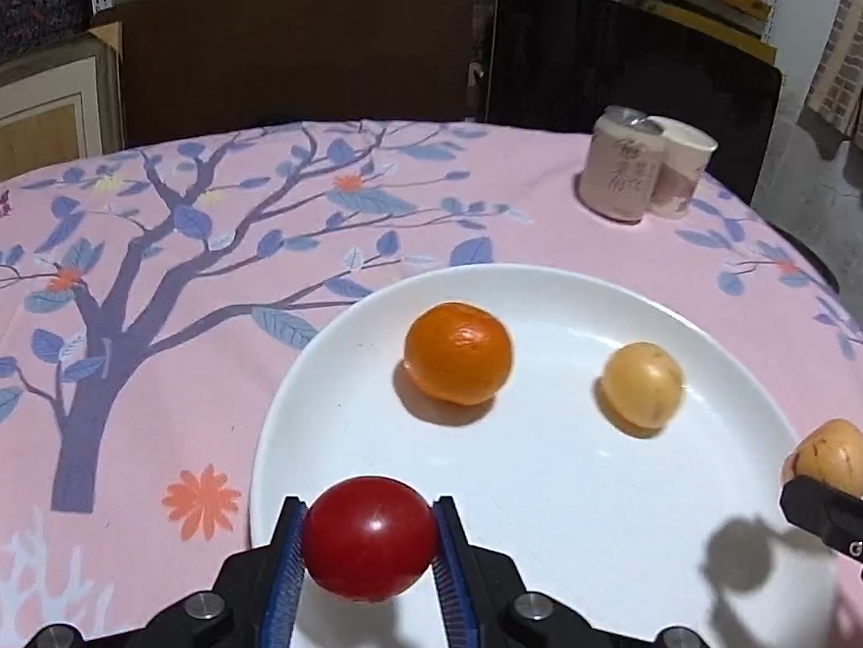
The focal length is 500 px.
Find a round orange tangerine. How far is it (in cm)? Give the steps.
Location: (457, 348)
Opposite edges: (406, 340), (511, 366)
Apparent size = sqrt((511 - 406)^2 + (366 - 340)^2) = 108 px
Real size: about 4.6 cm
Depth = focal length * real size / apparent size = 500 * 4.6 / 108 = 21.3 cm
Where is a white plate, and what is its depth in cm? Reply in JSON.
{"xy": [632, 530], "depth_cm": 18.5}
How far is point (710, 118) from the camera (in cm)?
102.9
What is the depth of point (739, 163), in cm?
113.3
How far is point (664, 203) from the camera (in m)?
0.382
